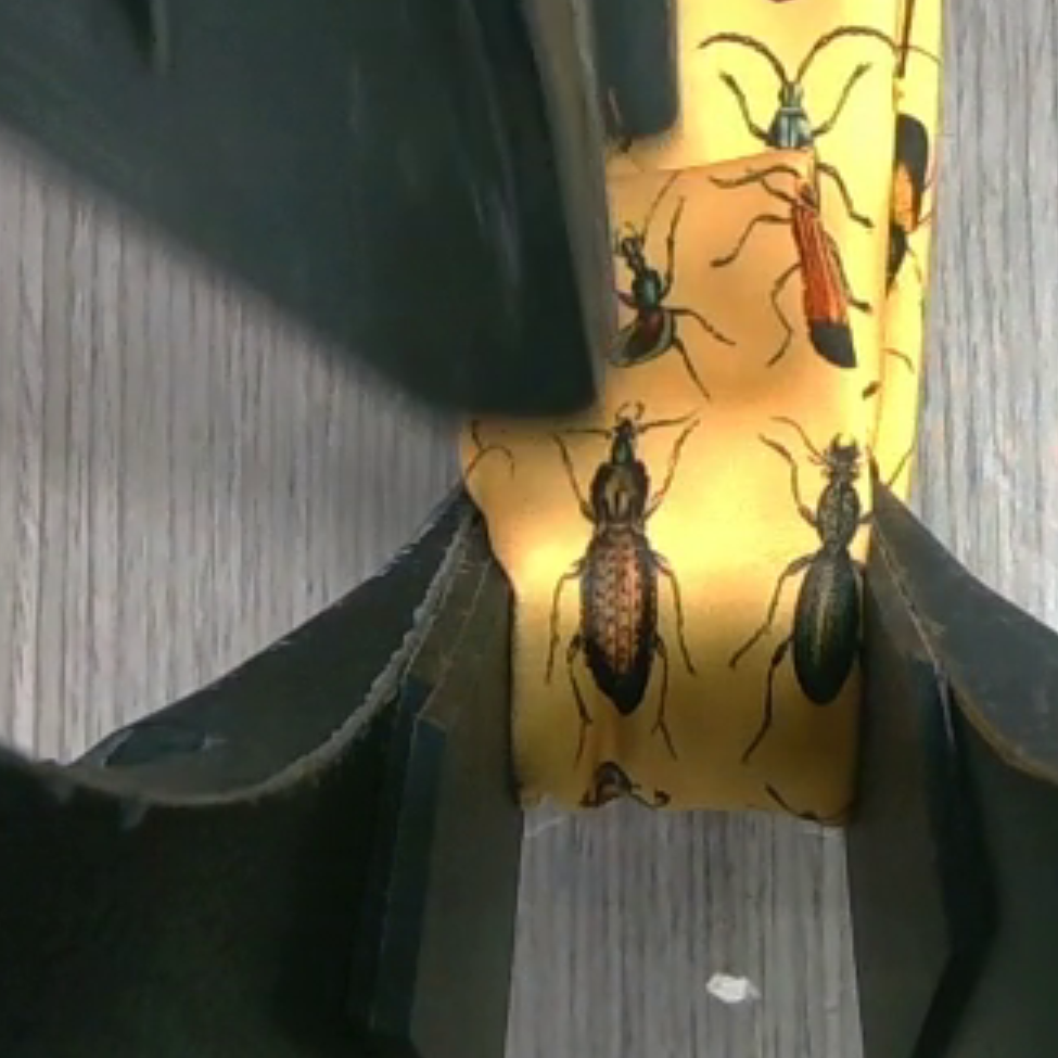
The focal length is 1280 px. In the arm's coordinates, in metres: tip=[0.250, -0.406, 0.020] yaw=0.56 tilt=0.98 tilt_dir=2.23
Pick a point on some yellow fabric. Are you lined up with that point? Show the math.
Yellow fabric: pixel (678, 529)
Where the gripper would land, going straight down: (684, 505)
Offset right in the picture ≈ 0.004 m
Offset up in the picture ≈ -0.001 m
Picture right, in the arm's axes = (cos(yaw), sin(yaw)) = (cos(0.56), sin(0.56)) = (0.847, 0.531)
Picture up, in the arm's axes = (-sin(yaw), cos(yaw)) = (-0.531, 0.847)
Move = offset right * picture right + offset up * picture up = 0.004 * (0.847, 0.531) + (-0.001) * (-0.531, 0.847) = (0.004, 0.001) m
Goal = tip + move = (0.250, -0.406) + (0.004, 0.001) = (0.254, -0.405) m
Distance to move = sqrt(0.004^2 + 0.001^2) = 0.004 m
Lined up (within 0.02 m)? 0.004 < 0.02, so yes
